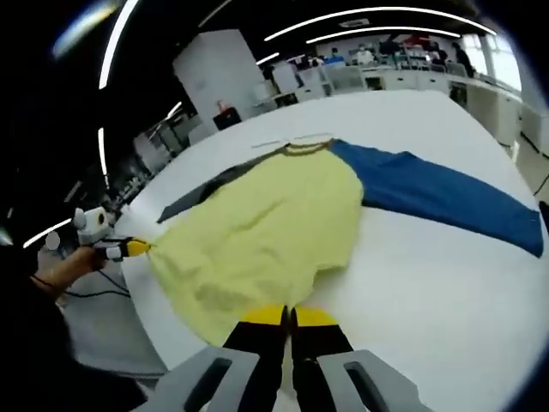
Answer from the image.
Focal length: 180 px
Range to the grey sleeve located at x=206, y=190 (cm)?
44.0 centimetres.

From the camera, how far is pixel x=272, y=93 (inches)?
87.7 inches.

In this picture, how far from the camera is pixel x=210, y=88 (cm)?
227.2 centimetres.

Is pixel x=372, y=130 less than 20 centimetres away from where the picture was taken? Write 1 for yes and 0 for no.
0

